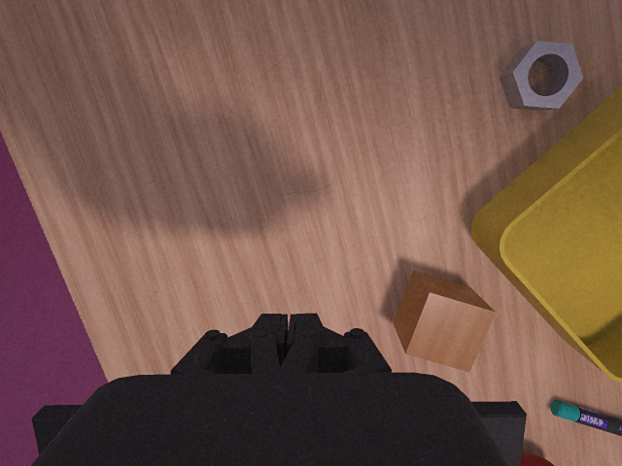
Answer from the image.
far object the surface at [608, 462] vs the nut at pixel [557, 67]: The surface at [608, 462]
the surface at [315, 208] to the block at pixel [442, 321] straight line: 0.097m
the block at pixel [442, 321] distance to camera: 0.220m
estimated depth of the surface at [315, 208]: 0.246m
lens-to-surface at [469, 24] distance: 0.221m
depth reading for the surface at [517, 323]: 0.260m
